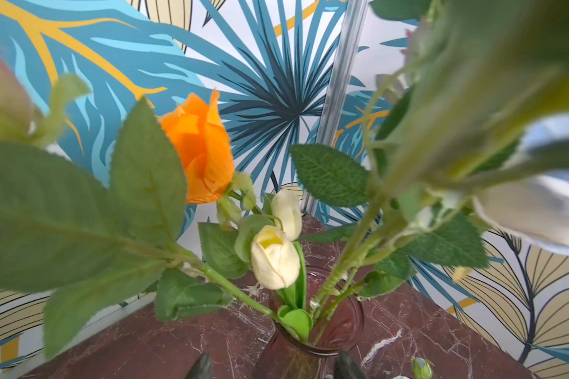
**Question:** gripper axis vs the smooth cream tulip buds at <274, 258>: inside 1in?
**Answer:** Yes.

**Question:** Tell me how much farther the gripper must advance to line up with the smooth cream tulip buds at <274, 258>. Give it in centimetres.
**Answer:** 7.5cm.

